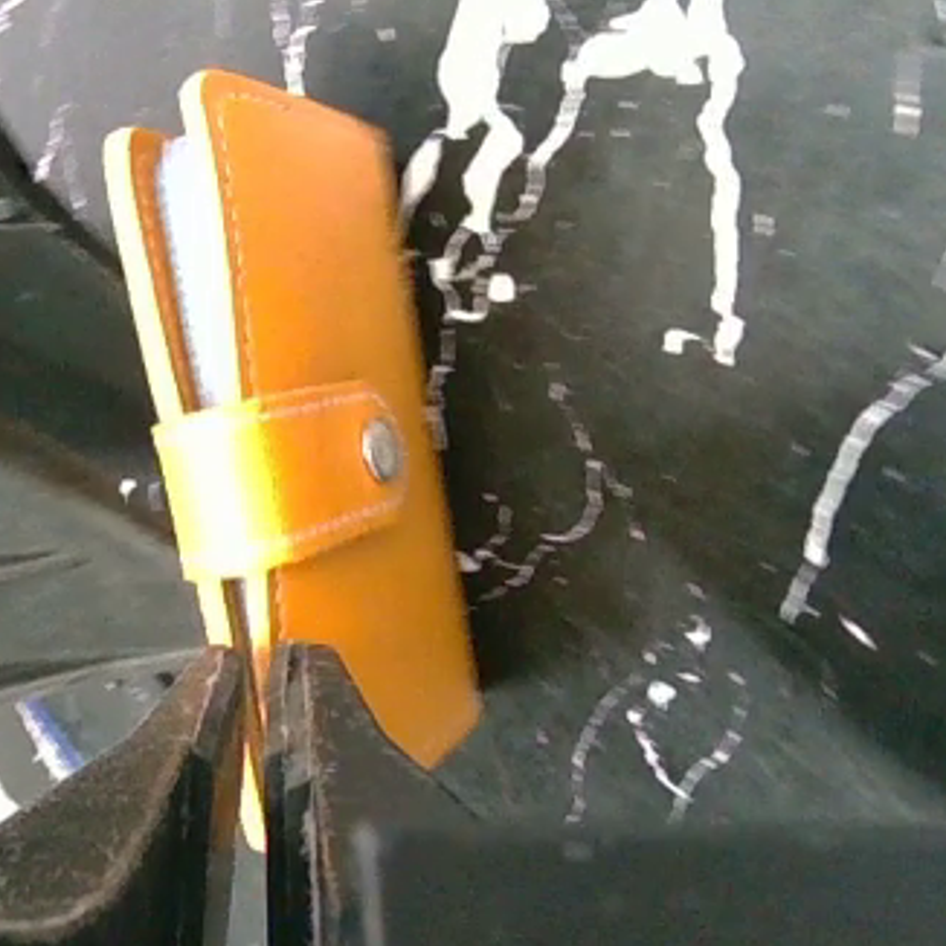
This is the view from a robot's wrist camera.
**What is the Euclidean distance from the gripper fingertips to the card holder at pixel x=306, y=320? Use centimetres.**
5.0

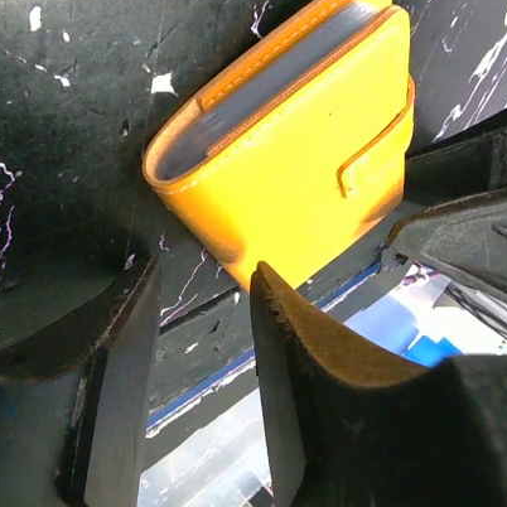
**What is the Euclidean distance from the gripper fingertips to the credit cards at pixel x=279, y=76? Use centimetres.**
6.2

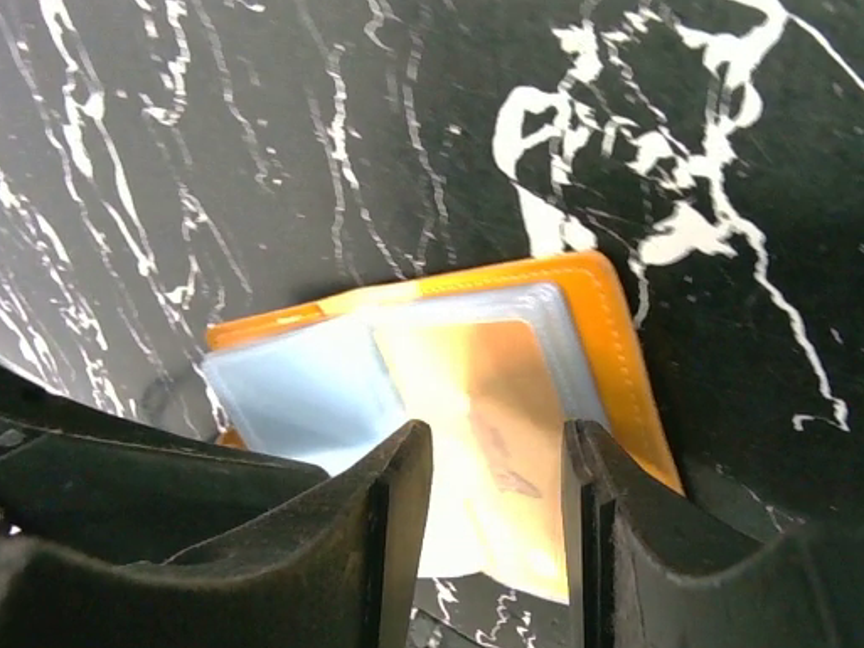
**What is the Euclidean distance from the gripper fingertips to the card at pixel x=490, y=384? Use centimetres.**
1.5

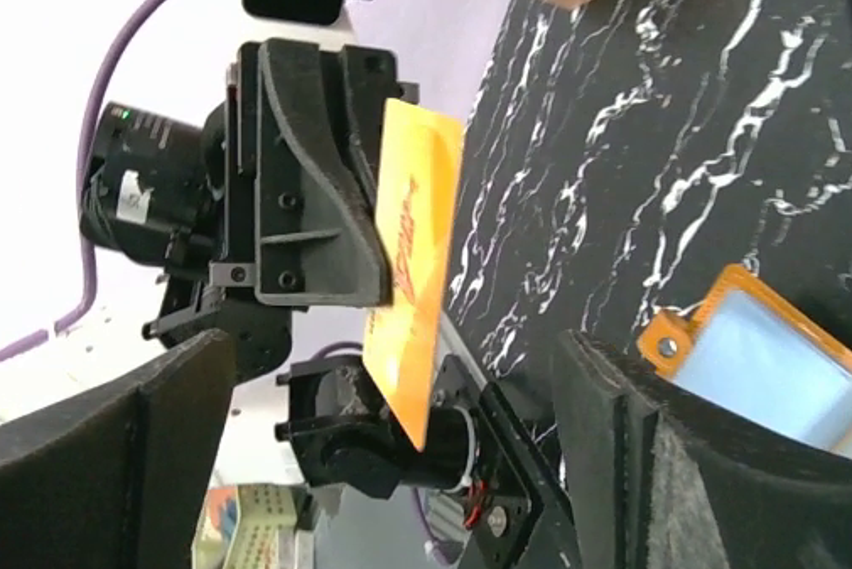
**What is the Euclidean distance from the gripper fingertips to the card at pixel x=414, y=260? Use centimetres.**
3.2

